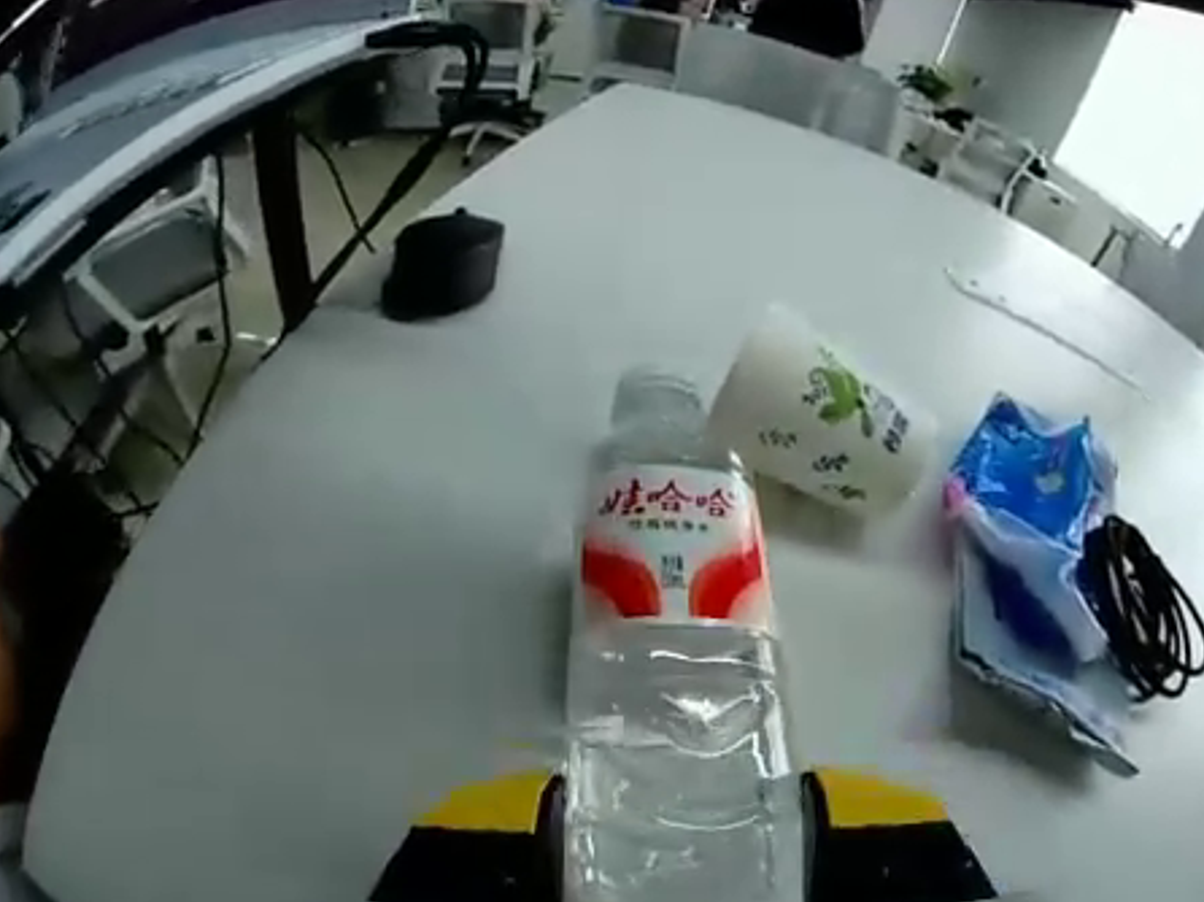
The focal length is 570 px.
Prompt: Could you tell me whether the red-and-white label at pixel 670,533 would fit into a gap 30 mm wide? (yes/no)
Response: no

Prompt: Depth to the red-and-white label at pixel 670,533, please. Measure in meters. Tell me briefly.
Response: The red-and-white label at pixel 670,533 has a depth from the camera of 0.141 m.

